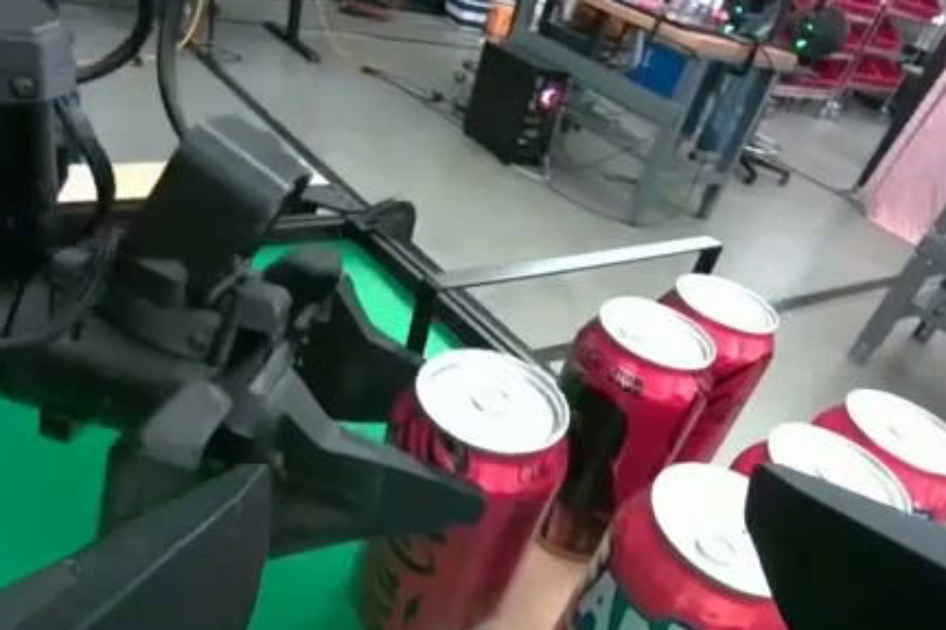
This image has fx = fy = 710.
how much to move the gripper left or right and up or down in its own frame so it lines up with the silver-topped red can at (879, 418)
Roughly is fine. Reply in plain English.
Move 17 cm to the right and 7 cm down.
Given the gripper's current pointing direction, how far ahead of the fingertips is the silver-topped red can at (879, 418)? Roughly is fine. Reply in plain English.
Approximately 18 cm.
